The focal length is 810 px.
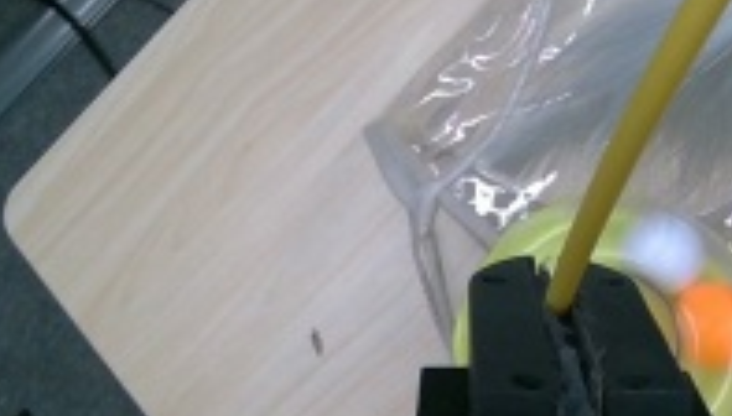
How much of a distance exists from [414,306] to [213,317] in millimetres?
125

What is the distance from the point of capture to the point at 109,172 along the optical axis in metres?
0.538

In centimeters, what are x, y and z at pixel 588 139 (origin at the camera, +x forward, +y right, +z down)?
(43.1, 12.1, -3.7)

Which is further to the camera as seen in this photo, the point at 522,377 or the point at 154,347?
the point at 154,347

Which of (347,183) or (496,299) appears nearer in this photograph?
(496,299)

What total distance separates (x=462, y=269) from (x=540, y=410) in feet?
1.207

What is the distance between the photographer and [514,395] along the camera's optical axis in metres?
0.084

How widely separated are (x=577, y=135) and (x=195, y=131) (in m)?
0.235

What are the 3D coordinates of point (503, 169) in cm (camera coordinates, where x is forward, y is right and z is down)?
(44.7, 7.7, -2.1)

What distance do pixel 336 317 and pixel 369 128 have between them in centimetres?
11.2

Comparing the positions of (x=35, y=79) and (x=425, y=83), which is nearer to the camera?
(x=425, y=83)

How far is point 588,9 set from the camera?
1.465 ft

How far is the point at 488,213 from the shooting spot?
44.6cm

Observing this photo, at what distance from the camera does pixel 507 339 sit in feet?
0.320

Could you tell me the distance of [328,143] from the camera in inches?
19.25

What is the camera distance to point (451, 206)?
453 millimetres

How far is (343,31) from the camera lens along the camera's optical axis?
496 millimetres
